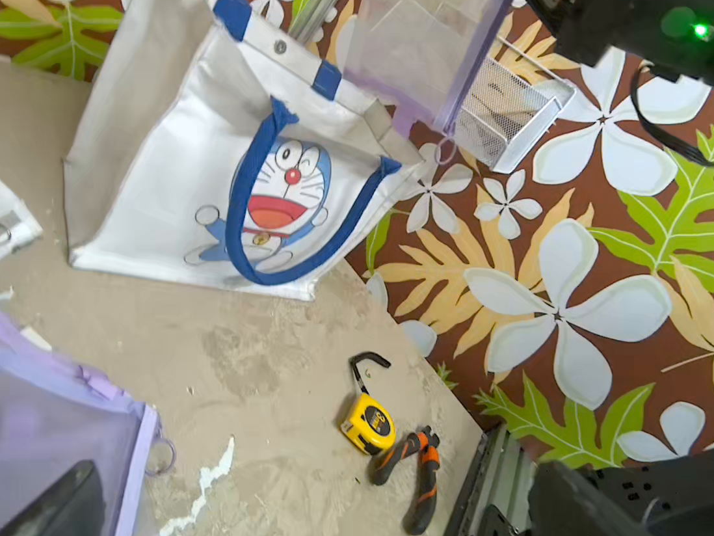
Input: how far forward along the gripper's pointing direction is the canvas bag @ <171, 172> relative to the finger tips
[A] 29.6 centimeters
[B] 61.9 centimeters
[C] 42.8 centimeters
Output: [A] 29.6 centimeters
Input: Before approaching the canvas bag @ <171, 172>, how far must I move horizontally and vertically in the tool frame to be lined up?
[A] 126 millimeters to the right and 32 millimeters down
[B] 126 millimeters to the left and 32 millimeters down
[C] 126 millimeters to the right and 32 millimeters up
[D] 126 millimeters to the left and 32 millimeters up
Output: [B] 126 millimeters to the left and 32 millimeters down
